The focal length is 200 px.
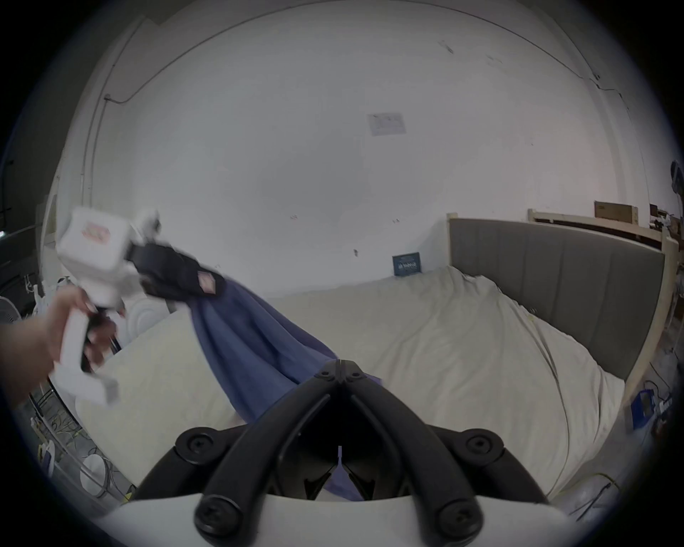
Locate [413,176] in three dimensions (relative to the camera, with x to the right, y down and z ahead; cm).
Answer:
(43.2, -59.7, 109.5)

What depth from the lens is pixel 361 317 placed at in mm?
759

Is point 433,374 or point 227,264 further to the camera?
point 227,264

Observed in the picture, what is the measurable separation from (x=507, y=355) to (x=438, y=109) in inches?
57.42

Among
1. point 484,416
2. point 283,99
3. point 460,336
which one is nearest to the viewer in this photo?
point 484,416

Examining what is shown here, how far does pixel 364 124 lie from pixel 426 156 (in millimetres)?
436

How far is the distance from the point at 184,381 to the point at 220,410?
23.1 centimetres

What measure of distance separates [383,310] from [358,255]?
51.9 centimetres

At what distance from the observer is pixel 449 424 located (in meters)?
0.274

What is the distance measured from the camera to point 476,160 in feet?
3.412

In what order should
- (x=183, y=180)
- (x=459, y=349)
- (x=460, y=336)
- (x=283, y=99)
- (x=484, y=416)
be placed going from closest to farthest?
(x=484, y=416) → (x=459, y=349) → (x=460, y=336) → (x=283, y=99) → (x=183, y=180)

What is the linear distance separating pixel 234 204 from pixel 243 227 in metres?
0.171

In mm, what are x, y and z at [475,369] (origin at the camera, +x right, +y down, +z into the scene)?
(313, 225, 374)

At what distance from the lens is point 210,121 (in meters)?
0.992

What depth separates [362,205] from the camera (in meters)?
1.152

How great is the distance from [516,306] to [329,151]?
1.205 meters

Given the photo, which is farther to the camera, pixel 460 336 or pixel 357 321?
pixel 357 321

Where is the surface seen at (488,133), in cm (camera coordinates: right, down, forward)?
(105.6, -101.5, 97.2)

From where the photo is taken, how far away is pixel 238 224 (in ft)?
3.912

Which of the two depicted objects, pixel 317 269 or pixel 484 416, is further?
pixel 317 269

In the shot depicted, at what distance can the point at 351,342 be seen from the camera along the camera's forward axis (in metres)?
0.604

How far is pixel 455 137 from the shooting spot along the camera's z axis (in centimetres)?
100.7

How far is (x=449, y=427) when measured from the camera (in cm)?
26.7
